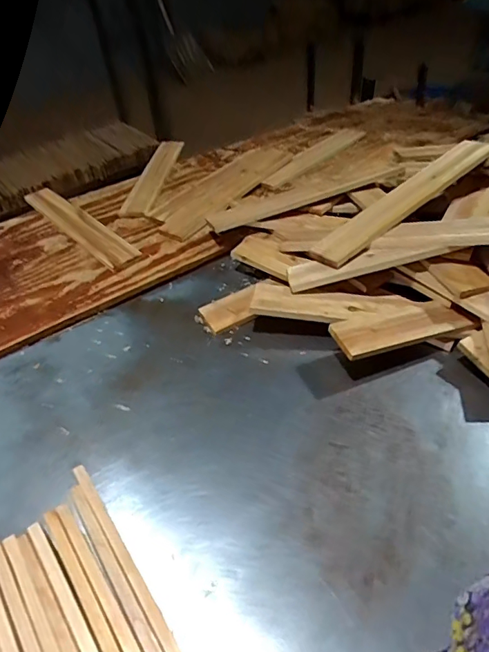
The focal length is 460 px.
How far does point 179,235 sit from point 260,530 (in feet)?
2.414

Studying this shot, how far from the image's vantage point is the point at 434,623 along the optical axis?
0.523m

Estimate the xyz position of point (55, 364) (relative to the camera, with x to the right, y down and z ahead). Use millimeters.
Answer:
(-344, 70, 845)

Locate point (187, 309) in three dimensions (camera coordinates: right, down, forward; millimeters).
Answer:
(-116, -34, 945)

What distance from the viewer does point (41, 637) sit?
18.50 inches

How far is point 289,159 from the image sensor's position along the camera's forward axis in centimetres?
134.1

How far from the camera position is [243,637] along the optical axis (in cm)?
54.0

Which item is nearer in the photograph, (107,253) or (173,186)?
(107,253)

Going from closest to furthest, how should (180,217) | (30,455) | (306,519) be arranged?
(306,519)
(30,455)
(180,217)

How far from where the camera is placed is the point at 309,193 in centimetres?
111.9

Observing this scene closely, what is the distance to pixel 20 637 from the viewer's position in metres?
0.470

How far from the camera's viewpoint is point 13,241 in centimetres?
113.1

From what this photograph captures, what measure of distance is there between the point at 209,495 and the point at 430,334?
1.466ft

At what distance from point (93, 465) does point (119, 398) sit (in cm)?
12.3

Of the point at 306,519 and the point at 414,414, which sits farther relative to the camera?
the point at 414,414

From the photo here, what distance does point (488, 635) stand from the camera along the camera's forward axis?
36.4 cm

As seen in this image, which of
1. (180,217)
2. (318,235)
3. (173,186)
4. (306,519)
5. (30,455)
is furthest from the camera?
(173,186)

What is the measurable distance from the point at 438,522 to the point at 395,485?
2.74 inches

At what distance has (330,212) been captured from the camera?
3.632 feet

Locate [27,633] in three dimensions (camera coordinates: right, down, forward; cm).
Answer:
(-22.1, 31.3, 47.3)

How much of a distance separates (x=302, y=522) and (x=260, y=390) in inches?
9.16

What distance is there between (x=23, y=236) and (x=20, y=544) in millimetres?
821

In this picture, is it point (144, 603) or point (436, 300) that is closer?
point (144, 603)
